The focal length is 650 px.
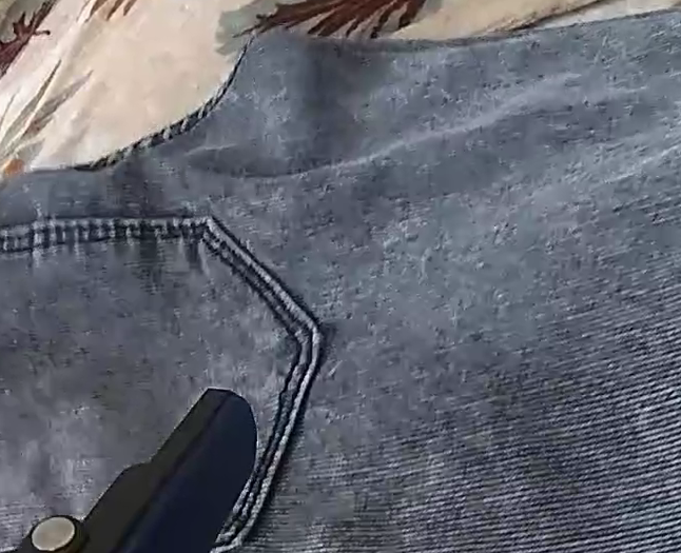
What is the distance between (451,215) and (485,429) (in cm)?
5.8

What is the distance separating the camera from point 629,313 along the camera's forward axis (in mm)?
133

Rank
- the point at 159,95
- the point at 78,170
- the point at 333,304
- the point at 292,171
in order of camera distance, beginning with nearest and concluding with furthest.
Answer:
the point at 333,304, the point at 292,171, the point at 78,170, the point at 159,95

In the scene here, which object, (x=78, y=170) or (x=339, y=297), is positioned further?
(x=78, y=170)

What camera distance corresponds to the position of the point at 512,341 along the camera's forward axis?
0.144m

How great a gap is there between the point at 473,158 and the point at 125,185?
0.114m

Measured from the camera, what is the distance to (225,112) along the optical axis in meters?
0.220

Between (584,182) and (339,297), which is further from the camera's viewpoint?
(339,297)

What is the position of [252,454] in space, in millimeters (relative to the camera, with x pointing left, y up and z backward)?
(18, -33, -117)

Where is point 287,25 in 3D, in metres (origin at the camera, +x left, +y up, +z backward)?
(0.029, 0.114, -0.286)

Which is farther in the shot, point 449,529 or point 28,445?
point 28,445

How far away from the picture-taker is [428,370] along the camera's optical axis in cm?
15.2

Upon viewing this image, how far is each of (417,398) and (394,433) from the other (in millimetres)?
10

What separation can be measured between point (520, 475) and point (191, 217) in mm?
125

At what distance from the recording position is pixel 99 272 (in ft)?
0.647

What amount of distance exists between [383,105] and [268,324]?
0.253 ft

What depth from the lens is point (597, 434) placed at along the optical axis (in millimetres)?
128

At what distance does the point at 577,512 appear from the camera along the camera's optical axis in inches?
4.80

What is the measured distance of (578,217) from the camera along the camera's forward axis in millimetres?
149

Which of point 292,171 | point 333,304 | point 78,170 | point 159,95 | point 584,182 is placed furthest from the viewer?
point 159,95

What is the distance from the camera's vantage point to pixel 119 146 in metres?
0.299

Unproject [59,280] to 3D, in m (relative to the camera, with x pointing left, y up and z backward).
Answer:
(0.093, -0.003, -0.198)

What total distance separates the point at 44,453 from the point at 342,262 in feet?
0.360
